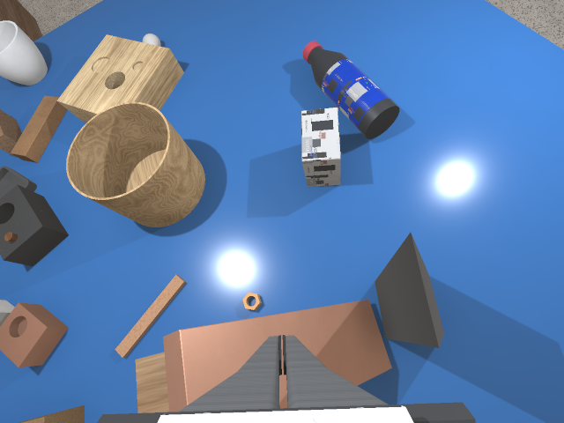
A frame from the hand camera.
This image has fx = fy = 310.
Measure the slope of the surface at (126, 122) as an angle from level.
Approx. 89°

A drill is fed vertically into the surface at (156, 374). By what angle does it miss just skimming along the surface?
Approx. 90°

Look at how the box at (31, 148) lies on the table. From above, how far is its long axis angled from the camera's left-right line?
Approx. 75°

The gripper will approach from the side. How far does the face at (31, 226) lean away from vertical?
Approx. 90°

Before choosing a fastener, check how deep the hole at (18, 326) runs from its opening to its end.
Approx. 1.2 cm

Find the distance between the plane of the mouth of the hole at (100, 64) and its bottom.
Approx. 0.3 cm

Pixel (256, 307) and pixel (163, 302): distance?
Approx. 12.5 cm

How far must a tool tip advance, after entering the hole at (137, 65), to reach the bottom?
Approx. 0.3 cm

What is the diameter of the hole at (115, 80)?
Approx. 3.5 cm

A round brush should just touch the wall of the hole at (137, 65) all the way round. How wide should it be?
Approx. 1.9 cm

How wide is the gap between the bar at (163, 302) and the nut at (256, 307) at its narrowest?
Approx. 8.5 cm

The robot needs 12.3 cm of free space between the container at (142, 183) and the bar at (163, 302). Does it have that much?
No

